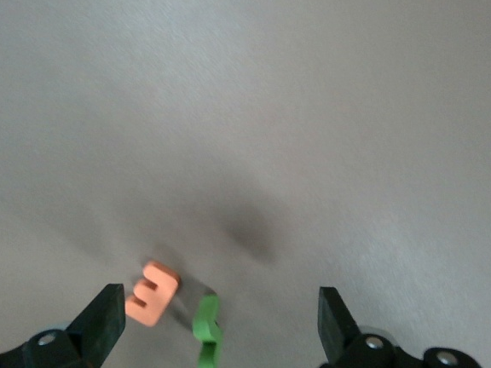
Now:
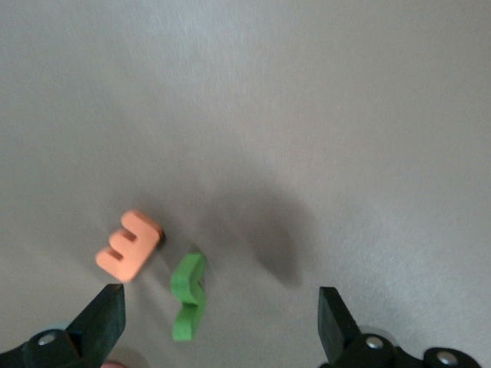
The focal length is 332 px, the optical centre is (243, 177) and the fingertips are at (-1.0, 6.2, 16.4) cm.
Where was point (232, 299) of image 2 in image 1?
[245, 332]
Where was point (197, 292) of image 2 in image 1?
[214, 330]
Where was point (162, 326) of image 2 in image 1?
[187, 365]
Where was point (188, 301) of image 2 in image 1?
[208, 339]
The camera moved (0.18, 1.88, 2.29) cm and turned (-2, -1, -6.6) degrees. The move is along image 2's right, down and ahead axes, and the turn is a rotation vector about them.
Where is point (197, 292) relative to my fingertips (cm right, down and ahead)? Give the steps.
In image 1: (214, 330)
Lens distortion: small
With the camera's turn undone = (214, 330) rotated by (2, 1, 6.6) degrees = (204, 312)
Disparity in y = 312 - 292 = 20 px
Pixels from centre = 312 - 177 = 135 px
Depth = (focal length · move down - pixels from centre · move ahead) / disparity = (332 · 1.88 - 135 · 2.29) / 20 = (624.16 - 309.15) / 20 = 315.01 / 20 = 15.8 cm
Right of the camera = (x - centre x) · depth / focal length = (197 - 243) · 15.8 / 332 = -2.2 cm
Down from the camera = (y - centre y) · depth / focal length = (292 - 177) · 15.8 / 332 = 5.5 cm
Offset = (right, down, depth) - fingertips = (-2.2, 5.5, 15.8) - (-1.0, 6.2, 16.4) = (-1.2, -0.7, -0.6) cm
Between the fingers? yes
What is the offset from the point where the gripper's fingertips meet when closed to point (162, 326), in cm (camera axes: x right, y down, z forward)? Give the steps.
In image 1: (187, 365)
Lens distortion: small, but the shift is too small to rely on once the turn is undone
Depth ≈ 17.2 cm
Right of the camera = (x - centre x) · depth / focal length = (162 - 243) · 17.2 / 332 = -4.2 cm
Down from the camera = (y - centre y) · depth / focal length = (326 - 177) · 17.2 / 332 = 7.7 cm
Offset = (right, down, depth) - fingertips = (-4.2, 7.7, 17.2) - (-1.0, 6.2, 16.4) = (-3.2, 1.5, 0.8) cm
Between the fingers? maybe
